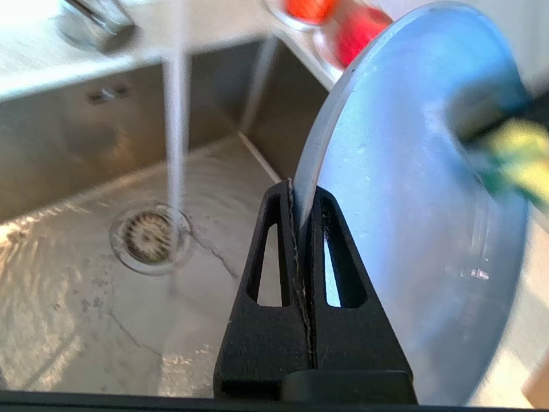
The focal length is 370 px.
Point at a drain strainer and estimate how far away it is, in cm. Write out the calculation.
Location: (141, 233)
Endpoints: (113, 249), (190, 233)
Span in pixels = sqrt((190 - 113)**2 + (249 - 233)**2) = 79 px
Physical span ~ 11.5 cm
Distance = focal length * physical span / span in pixels = 370 * 11.5 / 79 = 53.9 cm
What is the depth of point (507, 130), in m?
0.187
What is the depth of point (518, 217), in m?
0.209
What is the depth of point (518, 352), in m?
0.371
